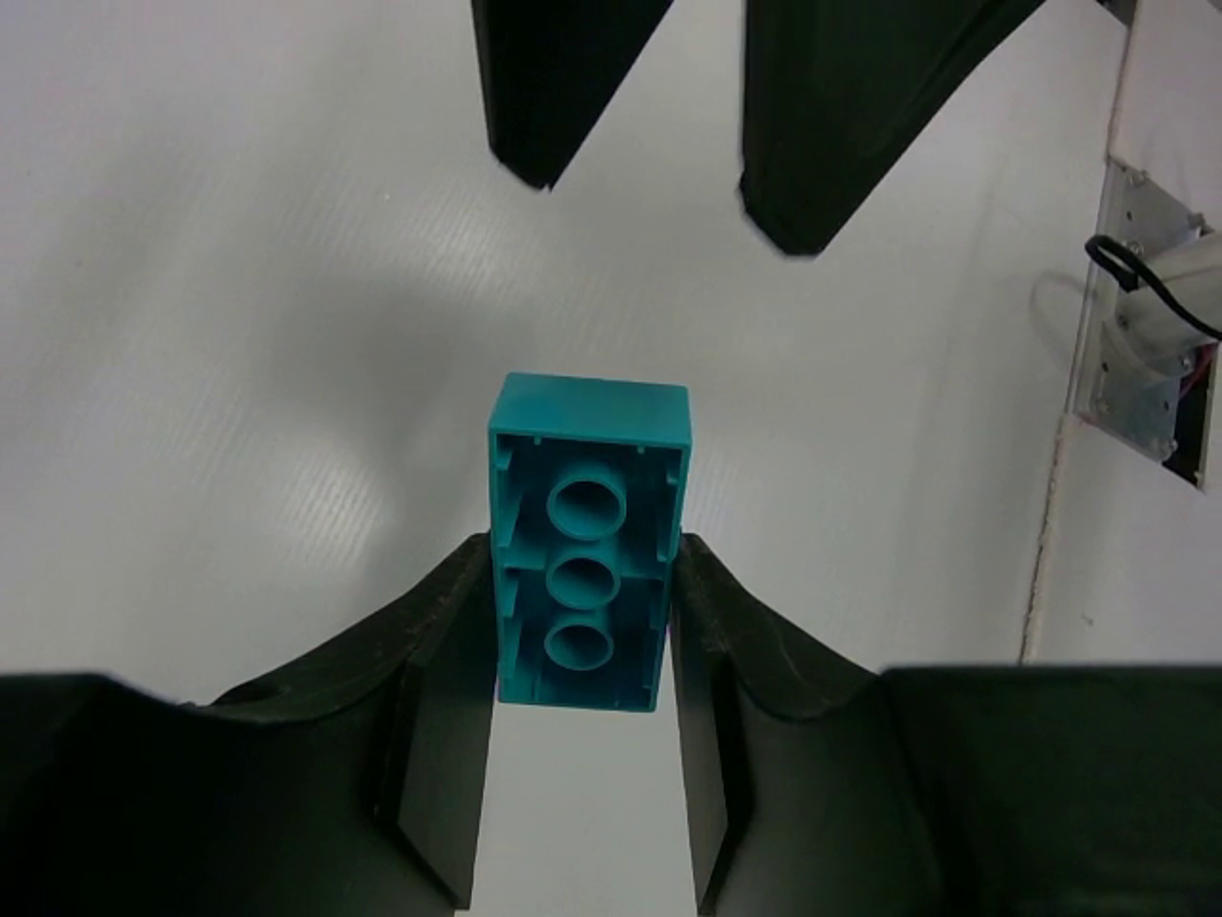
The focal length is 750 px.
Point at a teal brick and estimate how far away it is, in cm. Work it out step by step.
Position in the image: (589, 545)
Edge pixels: (490, 536), (677, 549)
Span in the image = √((677 − 490)² + (549 − 536)²) = 187 px
True span ≈ 3.1 cm
Depth = focal length × true span / span in the image = 750 × 3.1 / 187 = 12.4 cm
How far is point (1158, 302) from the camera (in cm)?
48.0
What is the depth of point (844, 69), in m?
0.078
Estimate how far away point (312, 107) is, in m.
0.323
